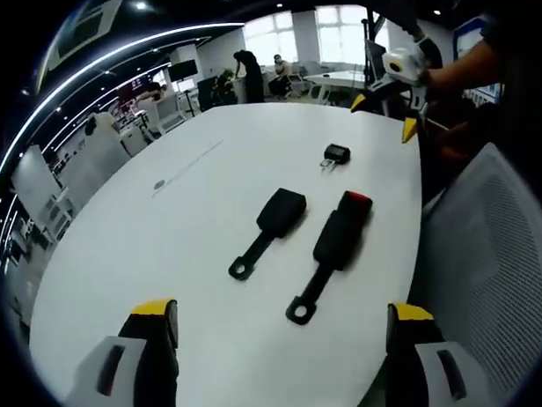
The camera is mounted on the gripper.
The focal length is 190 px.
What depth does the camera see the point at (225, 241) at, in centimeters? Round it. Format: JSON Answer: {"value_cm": 28}
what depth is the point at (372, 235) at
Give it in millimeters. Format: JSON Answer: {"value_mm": 242}
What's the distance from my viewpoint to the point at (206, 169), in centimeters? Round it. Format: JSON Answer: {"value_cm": 45}
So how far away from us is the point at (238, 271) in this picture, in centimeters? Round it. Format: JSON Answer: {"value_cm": 24}
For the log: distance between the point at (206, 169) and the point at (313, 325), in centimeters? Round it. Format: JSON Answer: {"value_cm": 41}
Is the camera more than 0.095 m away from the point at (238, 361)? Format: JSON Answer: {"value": true}
